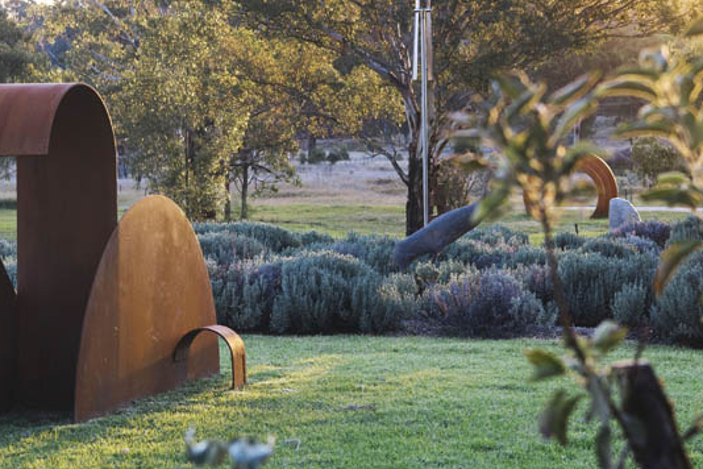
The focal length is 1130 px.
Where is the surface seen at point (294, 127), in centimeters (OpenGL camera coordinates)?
(-164, 307, -3224)

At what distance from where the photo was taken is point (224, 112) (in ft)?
88.8

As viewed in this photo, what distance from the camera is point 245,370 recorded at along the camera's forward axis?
7.24 metres

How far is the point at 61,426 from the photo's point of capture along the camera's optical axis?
608 centimetres

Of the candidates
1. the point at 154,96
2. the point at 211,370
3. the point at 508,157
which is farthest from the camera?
the point at 154,96

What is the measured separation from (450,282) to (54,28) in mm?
36501

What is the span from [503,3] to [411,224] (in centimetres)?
558

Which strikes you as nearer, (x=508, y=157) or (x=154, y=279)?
(x=508, y=157)

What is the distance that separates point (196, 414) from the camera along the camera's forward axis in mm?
6278

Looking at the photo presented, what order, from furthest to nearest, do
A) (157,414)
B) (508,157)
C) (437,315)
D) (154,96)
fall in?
(154,96) > (437,315) > (157,414) > (508,157)

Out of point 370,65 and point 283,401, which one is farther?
point 370,65

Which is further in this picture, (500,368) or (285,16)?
(285,16)

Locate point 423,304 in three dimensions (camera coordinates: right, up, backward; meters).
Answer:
(0.67, -0.65, -10.62)

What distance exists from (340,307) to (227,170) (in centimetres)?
1754

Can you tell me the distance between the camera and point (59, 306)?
21.9ft

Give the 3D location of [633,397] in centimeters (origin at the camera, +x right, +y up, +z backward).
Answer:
(33, -19, -133)

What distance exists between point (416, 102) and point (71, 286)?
2066 cm

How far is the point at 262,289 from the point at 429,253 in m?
2.76

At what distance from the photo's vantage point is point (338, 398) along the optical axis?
6728 mm

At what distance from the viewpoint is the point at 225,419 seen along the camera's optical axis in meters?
6.13

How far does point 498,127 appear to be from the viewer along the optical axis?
1.18 meters

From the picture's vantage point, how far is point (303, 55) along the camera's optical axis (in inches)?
1192

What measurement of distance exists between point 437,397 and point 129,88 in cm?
2135
